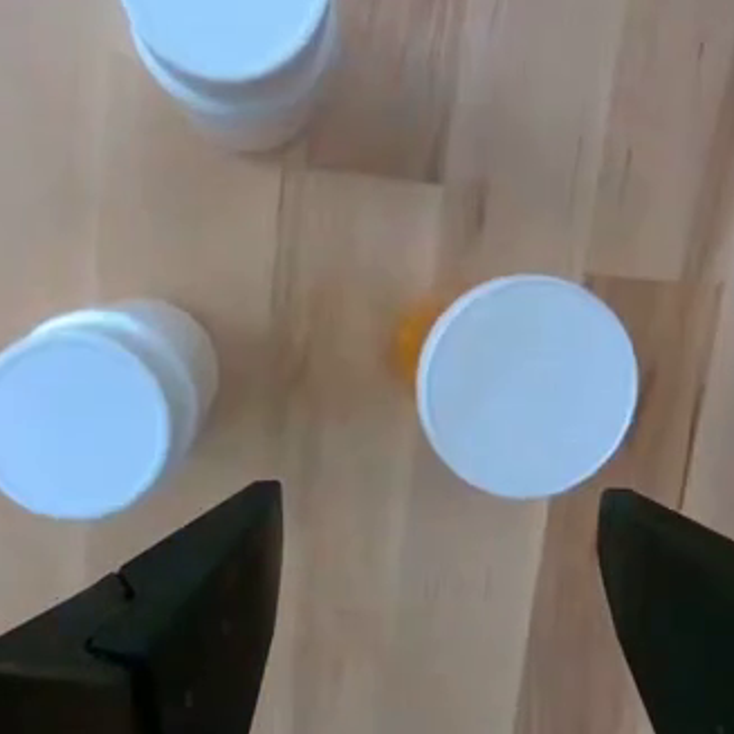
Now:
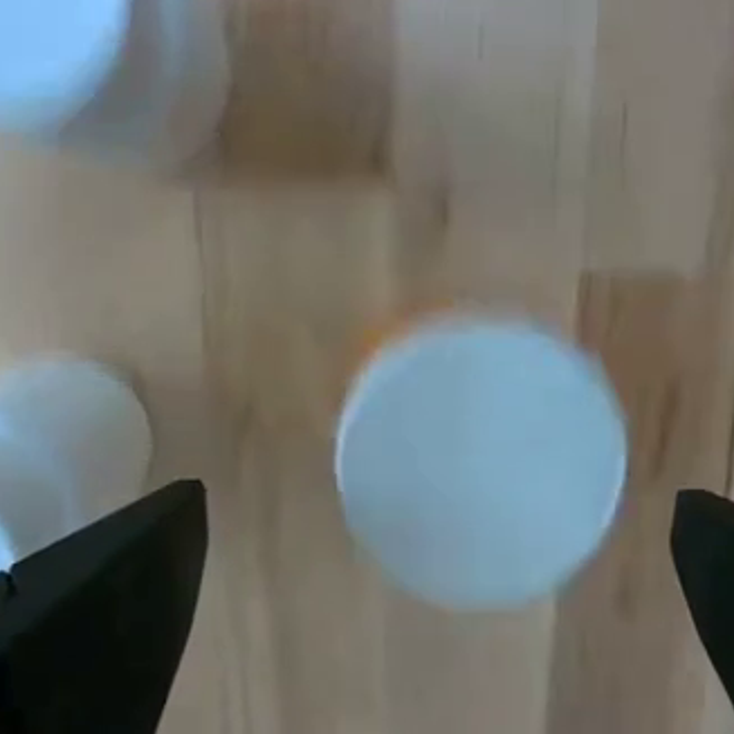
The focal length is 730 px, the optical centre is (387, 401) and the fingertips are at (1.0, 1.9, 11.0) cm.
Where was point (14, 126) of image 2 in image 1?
[196, 99]
